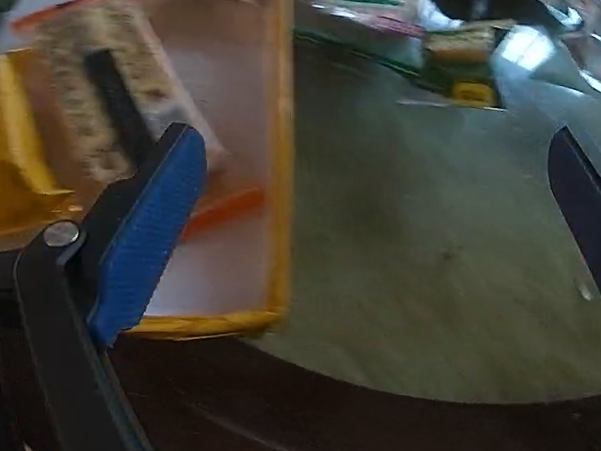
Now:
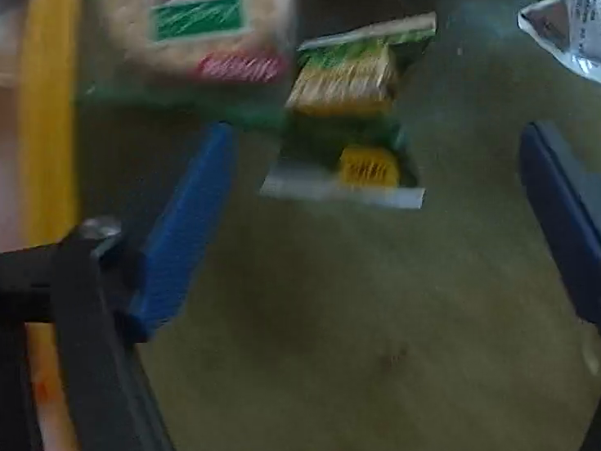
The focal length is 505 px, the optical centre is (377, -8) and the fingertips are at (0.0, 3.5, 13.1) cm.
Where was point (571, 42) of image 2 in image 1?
[587, 65]
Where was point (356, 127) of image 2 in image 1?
[468, 67]
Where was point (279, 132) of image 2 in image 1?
[414, 68]
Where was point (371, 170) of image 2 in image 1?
[474, 95]
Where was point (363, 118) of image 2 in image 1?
[474, 62]
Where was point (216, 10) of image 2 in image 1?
out of view
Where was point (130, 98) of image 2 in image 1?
[309, 34]
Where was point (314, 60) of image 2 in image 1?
[438, 33]
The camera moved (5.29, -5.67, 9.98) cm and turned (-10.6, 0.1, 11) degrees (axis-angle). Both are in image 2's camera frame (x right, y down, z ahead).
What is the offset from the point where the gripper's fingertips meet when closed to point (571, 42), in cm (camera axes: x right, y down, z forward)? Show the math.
In image 1: (587, 65)
Lens distortion: large, but it has little effect on this depth
With the camera's turn undone = (587, 65) rotated by (10.6, -0.1, -11) degrees = (587, -70)
Disparity in y = -70 − 42 = -112 px
Pixels from centre = -70 − (-8) = -62 px
Depth = (focal length × move down − pixels from centre × move ahead) / disparity = (505 × (-5.67) − (-62) × 9.98) / (-112) = (-2863.35 − (-618.76)) / (-112) = -2244.59 / (-112) = 20.0 cm
Right of the camera ≈ 8.2 cm
Down from the camera ≈ 2.1 cm
Offset = (right, down, depth) − fingertips = (8.2, 2.1, 20.0) − (0.0, 3.5, 13.1) = (8.2, -1.4, 6.9) cm
Between the fingers? no
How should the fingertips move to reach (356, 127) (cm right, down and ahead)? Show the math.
In image 1: (468, 67)
Lens distortion: small
With the camera's turn undone = (468, 67) rotated by (10.6, -0.1, -11) degrees = (470, -45)
Disparity in y = -45 − 127 = -172 px
Pixels from centre = -45 − (-8) = -37 px
Depth = (focal length × move down − pixels from centre × move ahead) / disparity = (505 × (-5.67) − (-37) × 9.98) / (-172) = (-2863.35 − (-369.26)) / (-172) = -2494.09 / (-172) = 14.5 cm
Right of the camera = (x − centre x) × depth / focal length = (356 − 377) × 14.5 / 505 = -0.6 cm
Down from the camera = (y − centre y) × depth / focal length = (127 − (-8)) × 14.5 / 505 = 3.9 cm
Offset = (right, down, depth) − fingertips = (-0.6, 3.9, 14.5) − (0.0, 3.5, 13.1) = (-0.6, 0.4, 1.4) cm
Between the fingers? maybe
